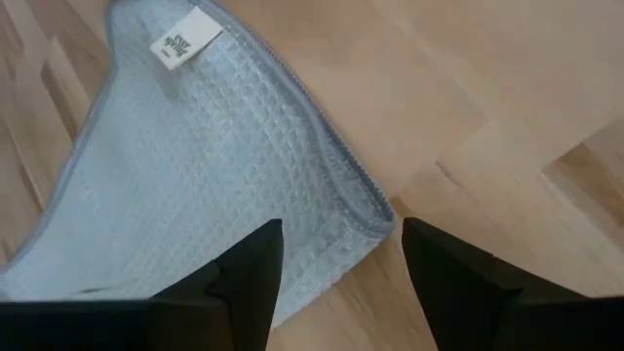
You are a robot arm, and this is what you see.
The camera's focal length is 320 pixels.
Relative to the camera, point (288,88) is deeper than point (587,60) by 51 millimeters.
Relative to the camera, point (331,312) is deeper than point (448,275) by 63 millimeters.
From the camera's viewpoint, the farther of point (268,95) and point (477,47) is point (268,95).
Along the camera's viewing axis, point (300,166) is 140 millimeters out.
